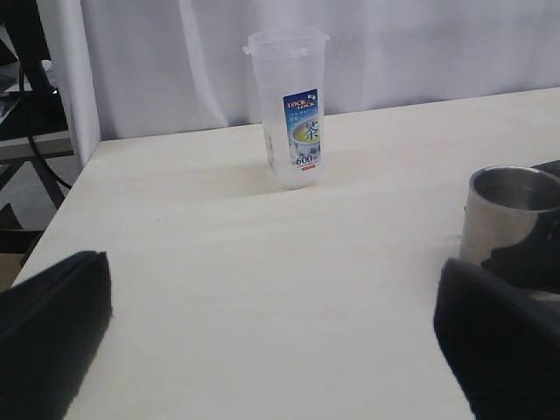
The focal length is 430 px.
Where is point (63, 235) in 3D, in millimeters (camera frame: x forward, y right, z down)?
(475, -235, 50)

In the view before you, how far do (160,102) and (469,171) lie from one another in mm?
441

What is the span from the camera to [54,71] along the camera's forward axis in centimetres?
60.3

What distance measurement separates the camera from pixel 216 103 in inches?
26.02

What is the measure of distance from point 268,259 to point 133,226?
0.547 feet

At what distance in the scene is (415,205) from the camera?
0.46 metres

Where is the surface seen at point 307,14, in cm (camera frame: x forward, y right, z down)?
(60.7, 4.1, -24.7)

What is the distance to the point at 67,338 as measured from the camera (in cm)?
8.3

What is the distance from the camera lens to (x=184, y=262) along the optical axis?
1.372 ft

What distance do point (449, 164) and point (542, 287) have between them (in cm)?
21.1

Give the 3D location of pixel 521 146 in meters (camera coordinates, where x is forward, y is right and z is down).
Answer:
(0.545, 0.305, -0.055)

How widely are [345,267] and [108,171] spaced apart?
368 millimetres

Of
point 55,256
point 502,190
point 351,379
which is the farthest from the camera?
point 55,256

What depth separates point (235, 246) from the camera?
16.98 inches

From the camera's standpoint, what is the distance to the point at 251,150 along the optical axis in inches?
23.97

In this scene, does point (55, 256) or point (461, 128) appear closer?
point (55, 256)

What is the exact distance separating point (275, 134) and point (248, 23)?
213 millimetres

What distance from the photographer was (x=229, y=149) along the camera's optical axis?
24.34 inches

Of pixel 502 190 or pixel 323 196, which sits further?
pixel 323 196

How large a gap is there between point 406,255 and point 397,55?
1.220ft

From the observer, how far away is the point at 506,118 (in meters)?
0.62

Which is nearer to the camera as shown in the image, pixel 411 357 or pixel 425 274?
pixel 411 357

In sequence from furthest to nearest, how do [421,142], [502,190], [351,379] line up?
[421,142] > [502,190] > [351,379]
